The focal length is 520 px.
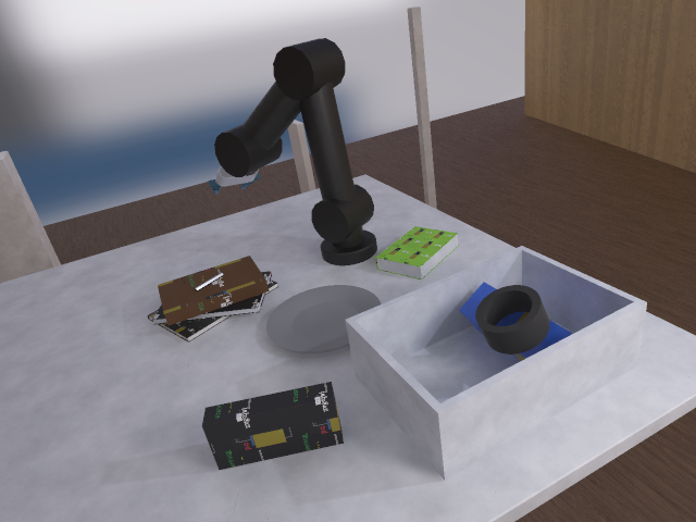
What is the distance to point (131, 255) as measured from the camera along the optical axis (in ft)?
5.06

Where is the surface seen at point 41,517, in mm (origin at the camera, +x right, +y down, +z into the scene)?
(-430, 360, 740)

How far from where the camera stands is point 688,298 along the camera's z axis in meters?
2.28

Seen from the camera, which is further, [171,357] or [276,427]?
[171,357]

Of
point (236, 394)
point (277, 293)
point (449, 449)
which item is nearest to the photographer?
point (449, 449)

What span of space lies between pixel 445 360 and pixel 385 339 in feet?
0.37

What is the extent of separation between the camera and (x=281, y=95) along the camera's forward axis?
113.5cm

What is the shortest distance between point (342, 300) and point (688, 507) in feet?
3.96

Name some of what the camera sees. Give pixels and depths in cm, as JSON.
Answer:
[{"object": "plate", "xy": [318, 318], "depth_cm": 107.3}, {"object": "book", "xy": [213, 295], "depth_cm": 112.8}]

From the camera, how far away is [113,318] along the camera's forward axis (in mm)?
1219

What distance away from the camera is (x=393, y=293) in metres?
1.12

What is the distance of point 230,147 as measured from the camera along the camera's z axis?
3.942 ft

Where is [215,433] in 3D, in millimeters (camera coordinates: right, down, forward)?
(-185, 242, 729)

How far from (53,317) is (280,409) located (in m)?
0.83

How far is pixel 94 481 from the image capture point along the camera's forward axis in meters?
0.78

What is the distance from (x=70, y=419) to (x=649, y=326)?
1029 millimetres

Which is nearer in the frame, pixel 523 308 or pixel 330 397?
pixel 330 397

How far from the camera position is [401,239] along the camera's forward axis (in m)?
1.27
